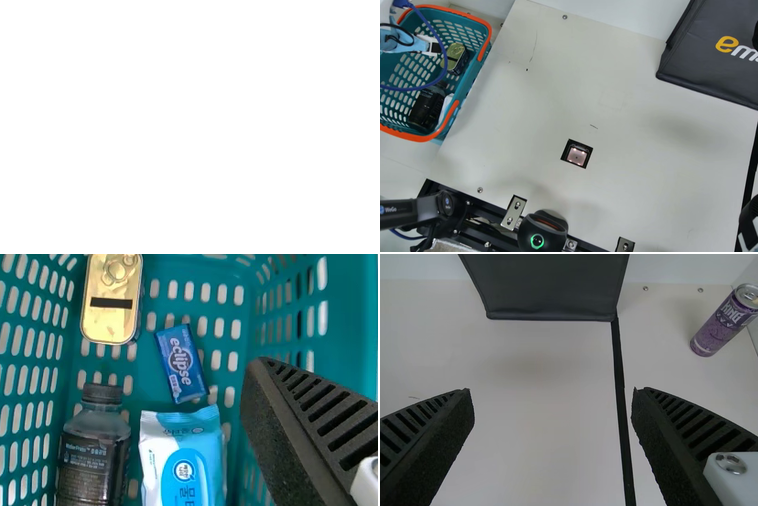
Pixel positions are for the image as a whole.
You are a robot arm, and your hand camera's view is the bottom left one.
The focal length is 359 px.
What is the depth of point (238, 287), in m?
0.386
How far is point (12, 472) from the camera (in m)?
0.311
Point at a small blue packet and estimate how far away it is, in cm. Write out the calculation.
Pixel: (182, 361)
Opposite edges: (170, 327), (191, 399)
Apparent size = sqrt((191 - 170)^2 + (399 - 327)^2) = 75 px
Actual size: about 7.6 cm
Distance from the camera = focal length * actual size / apparent size = 359 * 7.6 / 75 = 36.4 cm
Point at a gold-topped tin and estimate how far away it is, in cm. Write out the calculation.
Pixel: (113, 295)
Opposite edges: (84, 292), (139, 296)
Apparent size = sqrt((139 - 84)^2 + (296 - 292)^2) = 55 px
Actual size: about 5.6 cm
Distance from the camera = focal length * actual size / apparent size = 359 * 5.6 / 55 = 36.6 cm
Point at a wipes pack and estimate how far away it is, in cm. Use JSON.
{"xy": [186, 489], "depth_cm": 32.1}
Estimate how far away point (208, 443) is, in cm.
32.7
